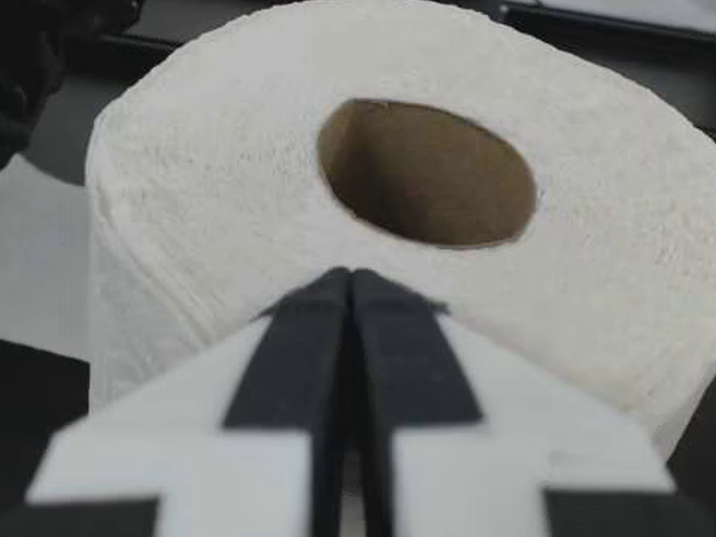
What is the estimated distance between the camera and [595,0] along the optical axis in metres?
0.893

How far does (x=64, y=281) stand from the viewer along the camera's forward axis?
595 mm

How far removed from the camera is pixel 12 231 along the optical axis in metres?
0.616

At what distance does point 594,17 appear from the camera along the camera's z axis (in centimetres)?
86.8

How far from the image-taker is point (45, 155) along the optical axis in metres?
0.681

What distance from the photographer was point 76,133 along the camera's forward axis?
2.320 ft

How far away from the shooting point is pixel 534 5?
87.6cm
